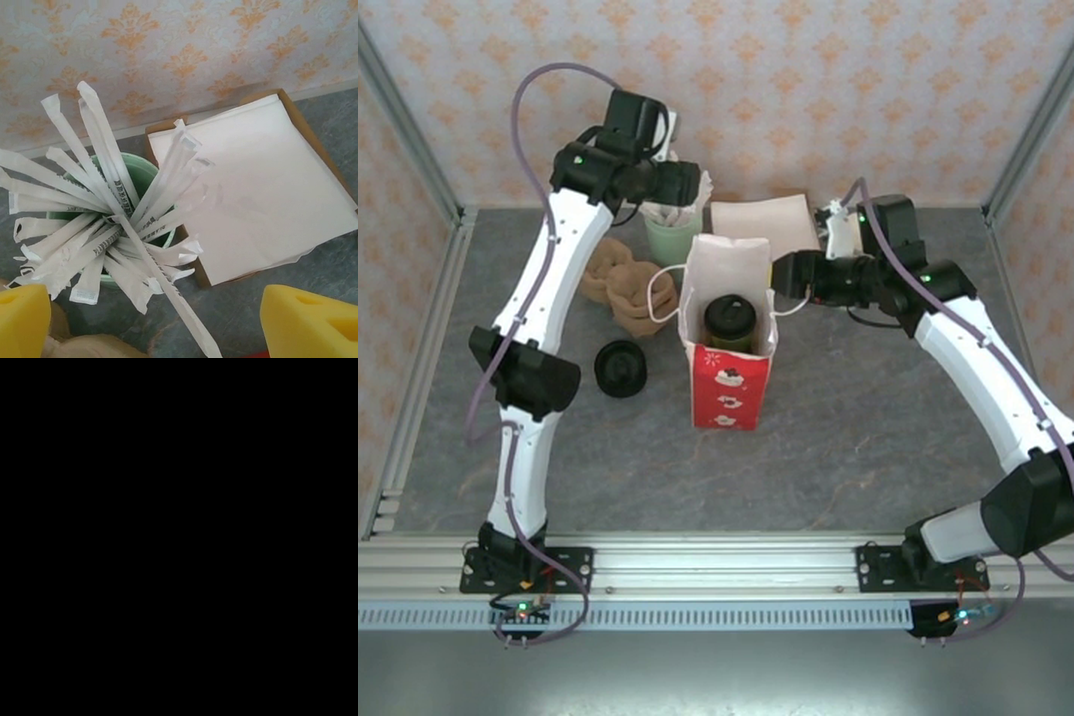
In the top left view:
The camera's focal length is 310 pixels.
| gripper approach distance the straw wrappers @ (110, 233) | 15.9 cm. |
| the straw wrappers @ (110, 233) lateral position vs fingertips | Left by 4.0 cm. |
